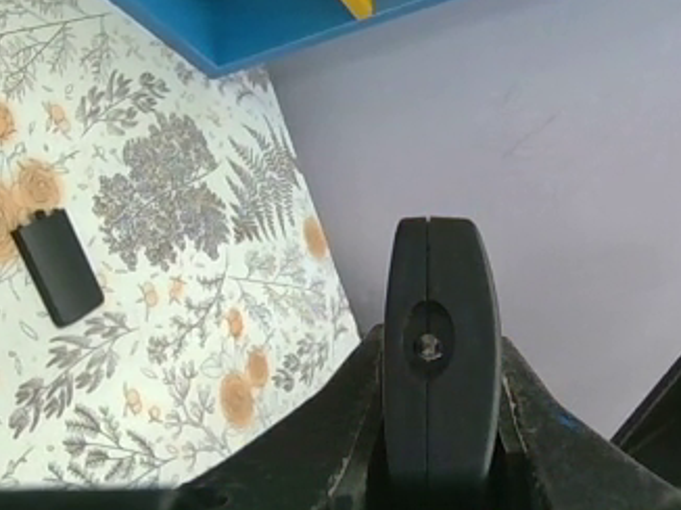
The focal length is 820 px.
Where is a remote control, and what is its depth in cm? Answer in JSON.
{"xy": [59, 268], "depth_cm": 42.7}
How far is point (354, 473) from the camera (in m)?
0.081
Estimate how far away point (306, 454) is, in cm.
8.7
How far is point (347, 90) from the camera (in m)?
0.776
